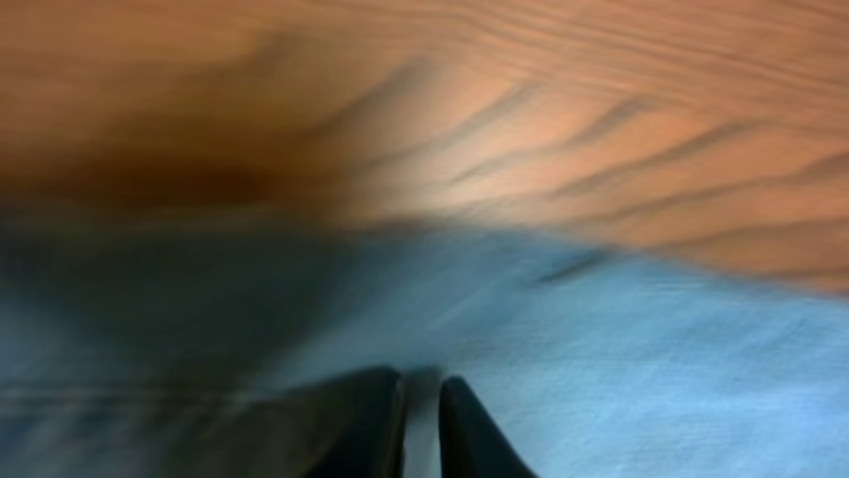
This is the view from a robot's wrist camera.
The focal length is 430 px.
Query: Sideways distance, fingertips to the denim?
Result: right by 0.067 metres
